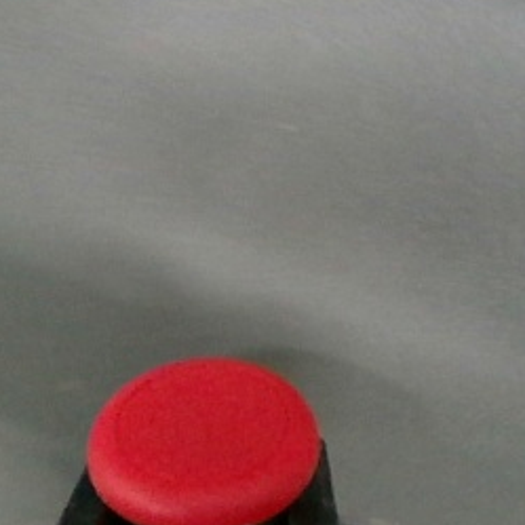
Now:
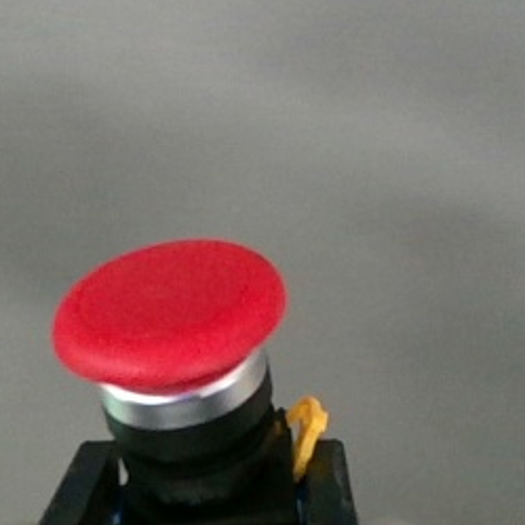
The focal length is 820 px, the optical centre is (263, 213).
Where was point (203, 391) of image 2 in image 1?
moved
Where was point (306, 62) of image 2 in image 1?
out of view
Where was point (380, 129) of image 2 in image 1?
out of view
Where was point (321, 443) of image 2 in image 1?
on the gripper
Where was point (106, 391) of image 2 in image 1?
moved
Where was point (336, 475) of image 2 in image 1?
on the gripper
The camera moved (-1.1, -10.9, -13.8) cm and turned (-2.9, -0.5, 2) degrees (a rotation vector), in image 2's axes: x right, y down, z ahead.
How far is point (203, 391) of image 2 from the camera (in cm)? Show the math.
Match in image 1: it moved, so can't triangulate
Estimated depth ≈ 12.9 cm
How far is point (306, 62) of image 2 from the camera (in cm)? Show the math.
Match in image 1: out of view, so can't triangulate
Estimated depth ≈ 22.6 cm
